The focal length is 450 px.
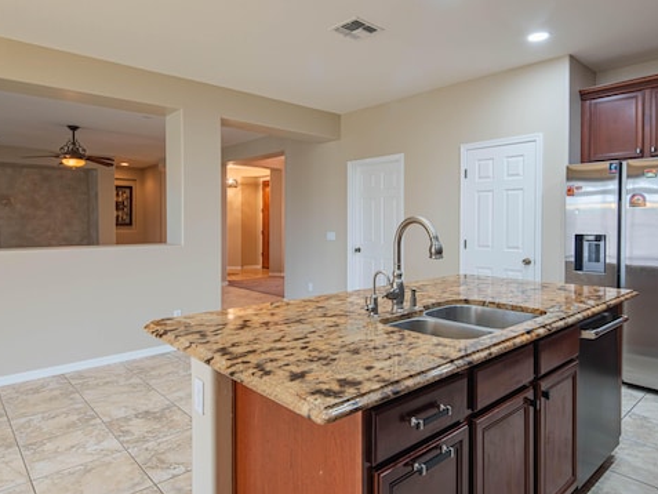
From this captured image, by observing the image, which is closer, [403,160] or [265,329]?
[265,329]

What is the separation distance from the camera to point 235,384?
1493 mm

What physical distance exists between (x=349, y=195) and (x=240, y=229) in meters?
6.64

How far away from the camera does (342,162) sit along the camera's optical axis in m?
5.89

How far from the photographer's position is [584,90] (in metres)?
3.83

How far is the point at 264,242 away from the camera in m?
12.1

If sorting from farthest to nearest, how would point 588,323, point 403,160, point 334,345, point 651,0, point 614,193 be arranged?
point 403,160 → point 614,193 → point 651,0 → point 588,323 → point 334,345

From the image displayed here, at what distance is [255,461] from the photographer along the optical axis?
4.56 feet

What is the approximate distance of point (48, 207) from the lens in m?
8.55

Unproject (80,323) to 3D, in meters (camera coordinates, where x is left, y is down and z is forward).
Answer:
(2.17, 0.67, 3.97)

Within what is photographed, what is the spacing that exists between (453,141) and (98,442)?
3969mm

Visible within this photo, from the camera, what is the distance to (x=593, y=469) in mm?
2130

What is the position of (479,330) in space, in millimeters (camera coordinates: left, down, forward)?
(-620, 344, 1849)

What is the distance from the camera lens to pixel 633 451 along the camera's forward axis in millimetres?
2525

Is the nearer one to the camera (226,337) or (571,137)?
(226,337)

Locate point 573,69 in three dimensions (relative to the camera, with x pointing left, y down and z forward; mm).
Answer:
(-2079, -1509, 3818)

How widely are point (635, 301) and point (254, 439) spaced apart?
321cm

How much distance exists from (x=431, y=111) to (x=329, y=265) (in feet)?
7.97

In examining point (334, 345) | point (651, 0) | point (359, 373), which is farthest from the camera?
point (651, 0)

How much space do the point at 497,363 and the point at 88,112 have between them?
18.6ft

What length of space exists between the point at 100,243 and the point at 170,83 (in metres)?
5.83

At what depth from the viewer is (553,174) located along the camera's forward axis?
3.87m

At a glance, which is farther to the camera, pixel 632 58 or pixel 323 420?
pixel 632 58
